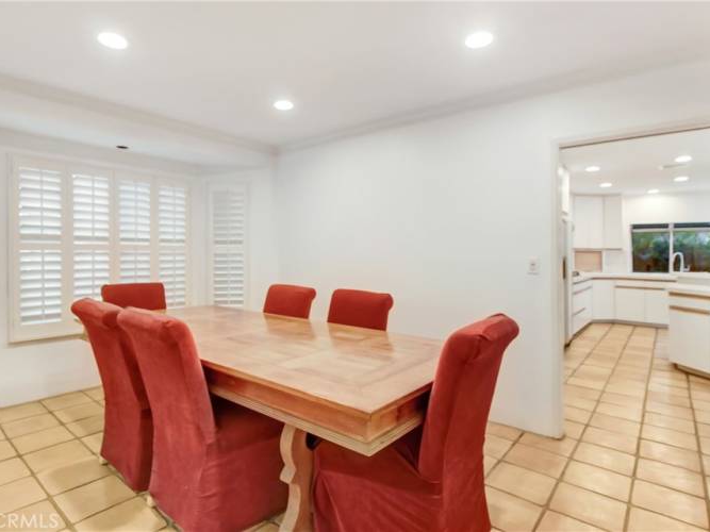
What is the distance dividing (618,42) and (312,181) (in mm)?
2711

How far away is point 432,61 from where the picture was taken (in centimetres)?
245

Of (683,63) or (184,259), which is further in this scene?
(184,259)

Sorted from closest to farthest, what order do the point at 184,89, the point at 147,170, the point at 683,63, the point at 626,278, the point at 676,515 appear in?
the point at 676,515 → the point at 683,63 → the point at 184,89 → the point at 147,170 → the point at 626,278

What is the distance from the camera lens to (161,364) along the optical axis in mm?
1634

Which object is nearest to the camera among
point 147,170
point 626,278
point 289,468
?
point 289,468

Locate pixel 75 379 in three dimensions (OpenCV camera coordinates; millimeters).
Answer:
(-2566, 1038, 3541)

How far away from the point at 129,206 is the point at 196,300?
1.25 metres

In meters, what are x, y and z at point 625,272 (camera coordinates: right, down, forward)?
(4.78, 0.12, 7.30)

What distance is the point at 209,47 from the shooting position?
2.23 meters

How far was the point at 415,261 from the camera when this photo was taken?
11.2 ft

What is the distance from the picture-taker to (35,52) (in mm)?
2223

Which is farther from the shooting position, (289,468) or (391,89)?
(391,89)

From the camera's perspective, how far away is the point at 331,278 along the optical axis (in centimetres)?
404

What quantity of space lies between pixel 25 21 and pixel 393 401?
8.26ft

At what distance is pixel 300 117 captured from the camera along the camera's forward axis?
3451 mm

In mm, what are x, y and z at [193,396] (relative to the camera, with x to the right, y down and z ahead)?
(-655, 526, 1583)

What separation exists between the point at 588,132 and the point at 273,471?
2.75 meters

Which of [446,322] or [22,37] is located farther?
[446,322]

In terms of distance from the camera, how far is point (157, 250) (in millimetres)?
4154

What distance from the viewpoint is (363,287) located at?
12.4ft

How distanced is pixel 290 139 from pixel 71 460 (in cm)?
323

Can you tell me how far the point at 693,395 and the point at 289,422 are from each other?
3.91m
